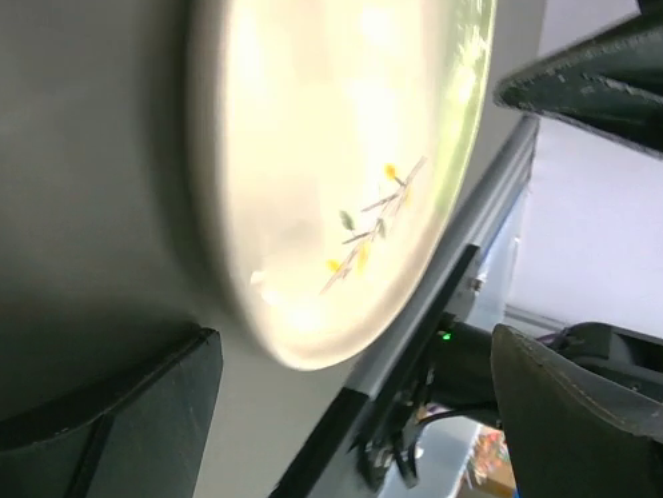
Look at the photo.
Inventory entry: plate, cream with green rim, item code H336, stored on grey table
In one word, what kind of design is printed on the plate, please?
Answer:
Floral
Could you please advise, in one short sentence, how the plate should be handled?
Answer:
Grip it gently by the rim and avoid dropping it, as it may chip or break.
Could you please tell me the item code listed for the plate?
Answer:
Item code H336
please estimate depth for the spot at pixel (228, 423)
(Unit: centimeters) Leave out the unit.
Answer:
17.4
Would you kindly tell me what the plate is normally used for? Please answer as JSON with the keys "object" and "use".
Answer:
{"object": "plate", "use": "serving food"}
Depth to the plate at (316, 150), please. (Unit: centimeters) Leave out the unit.
Answer:
16.9
